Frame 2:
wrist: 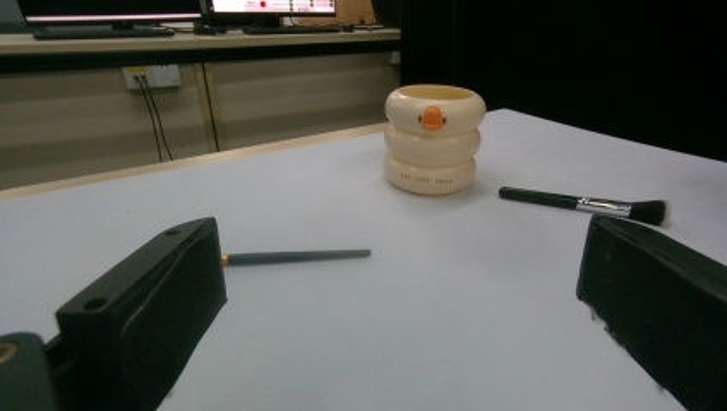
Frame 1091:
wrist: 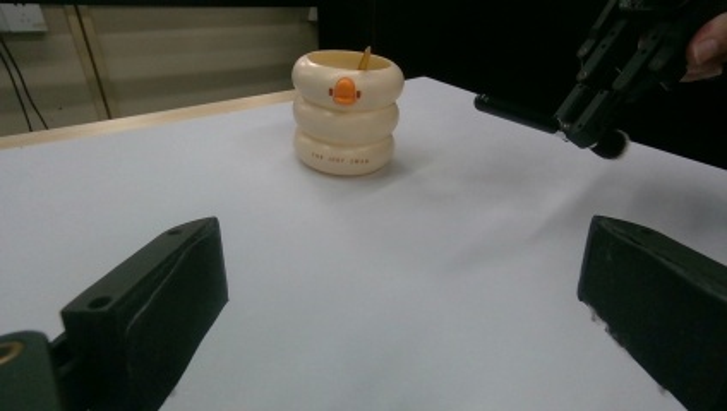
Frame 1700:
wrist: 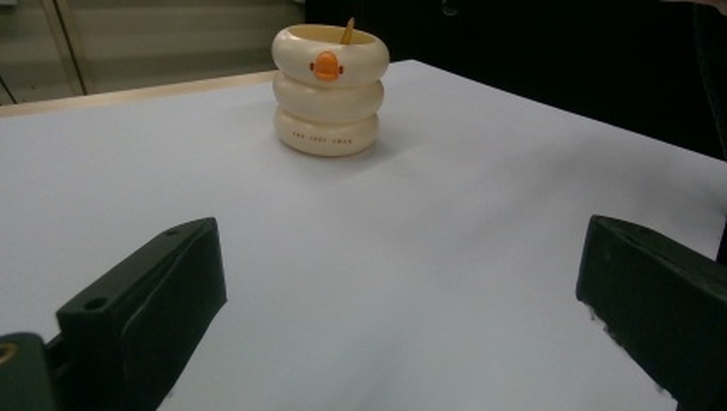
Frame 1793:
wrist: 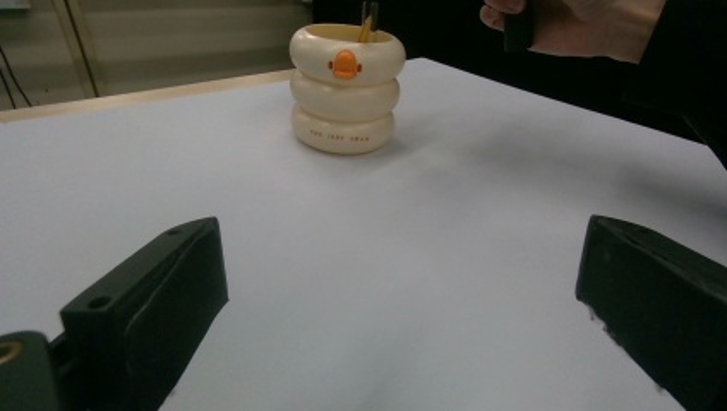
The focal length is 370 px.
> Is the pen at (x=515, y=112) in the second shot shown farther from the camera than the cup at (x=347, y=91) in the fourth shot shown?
no
